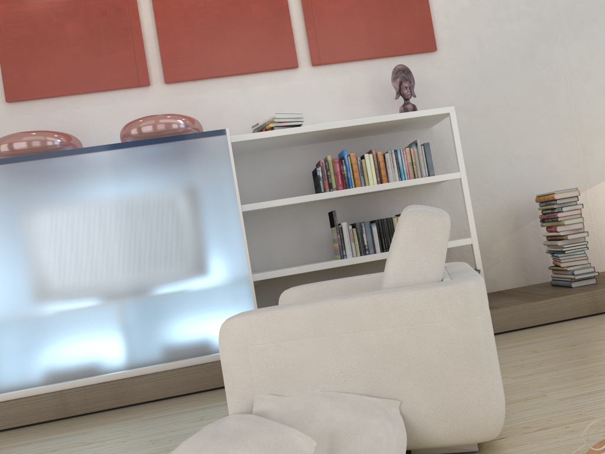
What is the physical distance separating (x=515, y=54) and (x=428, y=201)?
1.41m

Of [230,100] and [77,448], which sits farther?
[230,100]

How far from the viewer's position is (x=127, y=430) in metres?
2.62

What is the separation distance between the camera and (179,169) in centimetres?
320

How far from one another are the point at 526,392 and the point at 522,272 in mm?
2106

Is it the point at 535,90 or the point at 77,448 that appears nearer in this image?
the point at 77,448

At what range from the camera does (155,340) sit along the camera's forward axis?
313 centimetres

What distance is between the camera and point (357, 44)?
404cm

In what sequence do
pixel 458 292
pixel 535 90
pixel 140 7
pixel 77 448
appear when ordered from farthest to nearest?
pixel 535 90, pixel 140 7, pixel 77 448, pixel 458 292

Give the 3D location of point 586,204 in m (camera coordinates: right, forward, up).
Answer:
(2.30, 4.25, 0.18)

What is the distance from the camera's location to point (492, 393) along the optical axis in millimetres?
1645

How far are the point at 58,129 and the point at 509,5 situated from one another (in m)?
3.64

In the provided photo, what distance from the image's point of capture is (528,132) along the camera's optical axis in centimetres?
421

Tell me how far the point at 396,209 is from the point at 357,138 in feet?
2.06

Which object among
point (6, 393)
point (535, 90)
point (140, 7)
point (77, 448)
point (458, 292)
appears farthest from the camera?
point (535, 90)

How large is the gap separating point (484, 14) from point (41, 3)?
11.1ft

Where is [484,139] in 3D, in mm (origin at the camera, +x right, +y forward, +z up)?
(1445, 4167, 693)

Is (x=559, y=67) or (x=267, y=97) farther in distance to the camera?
(x=559, y=67)

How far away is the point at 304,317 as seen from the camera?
1.74 metres

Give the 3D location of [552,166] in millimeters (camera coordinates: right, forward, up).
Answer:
(2017, 4225, 488)

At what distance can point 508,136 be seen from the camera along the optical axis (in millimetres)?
4192

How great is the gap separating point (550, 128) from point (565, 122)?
14 centimetres

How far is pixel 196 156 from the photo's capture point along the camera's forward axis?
10.5ft
